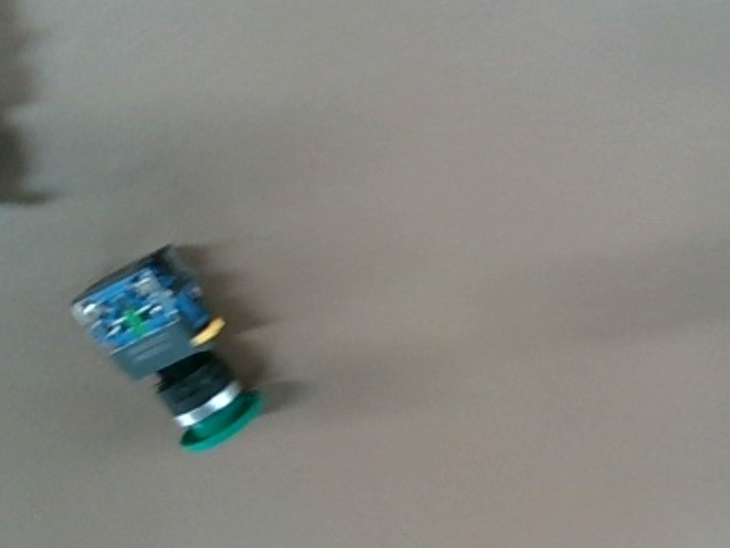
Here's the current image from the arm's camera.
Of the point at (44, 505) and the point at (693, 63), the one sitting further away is the point at (44, 505).
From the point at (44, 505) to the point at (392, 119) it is 9.7 in.
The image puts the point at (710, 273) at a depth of 11.5 in.
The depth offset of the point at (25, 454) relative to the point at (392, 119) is 2.6 in.
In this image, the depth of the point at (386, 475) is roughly 13.4 in.
